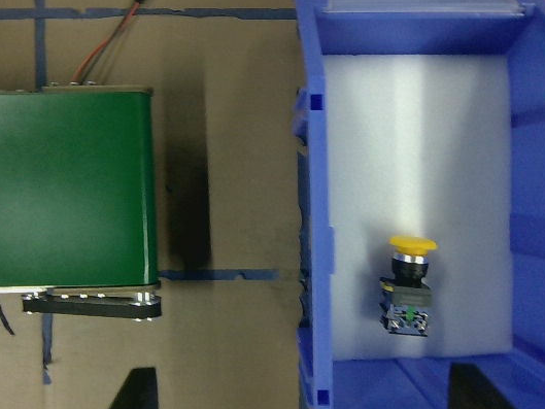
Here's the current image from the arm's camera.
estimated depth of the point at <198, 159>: 44.1 cm
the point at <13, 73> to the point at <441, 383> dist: 45.3 cm
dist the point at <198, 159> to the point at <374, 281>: 19.3 cm
